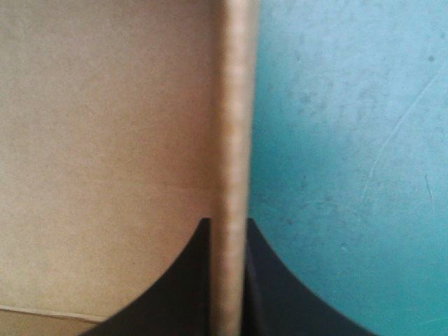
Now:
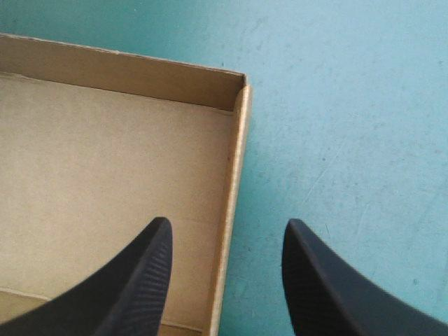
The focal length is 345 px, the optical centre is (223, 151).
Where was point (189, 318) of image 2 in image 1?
hidden
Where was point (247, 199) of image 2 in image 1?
[283, 143]
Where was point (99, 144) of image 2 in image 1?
[11, 63]
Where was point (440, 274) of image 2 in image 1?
out of view
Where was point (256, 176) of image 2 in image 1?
[299, 101]
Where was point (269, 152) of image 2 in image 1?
[324, 54]
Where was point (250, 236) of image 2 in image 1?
[291, 202]
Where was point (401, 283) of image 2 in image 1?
out of view
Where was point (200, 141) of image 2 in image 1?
[191, 43]
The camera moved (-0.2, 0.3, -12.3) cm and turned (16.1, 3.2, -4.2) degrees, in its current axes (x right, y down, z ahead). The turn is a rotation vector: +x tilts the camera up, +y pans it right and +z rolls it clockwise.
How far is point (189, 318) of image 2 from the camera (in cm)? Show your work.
Same point in image 1: hidden, so can't triangulate
Estimated depth ~ 27.2 cm
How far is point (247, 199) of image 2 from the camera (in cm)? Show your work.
Same point in image 1: (283, 143)
Lens distortion: small
Corrected for the turn = (283, 143) rotated by (-16.1, -3.2, 4.2) degrees = (262, 245)
Disparity in y = 245 - 199 = 46 px
Pixels from centre = 245 - 151 = 94 px
Depth = (focal length * move down - pixels from centre * move ahead) / disparity = (345 * 0.3 - 94 * (-12.3)) / 46 = (103.5 - (-1156.2)) / 46 = 1259.7 / 46 = 27.4 cm
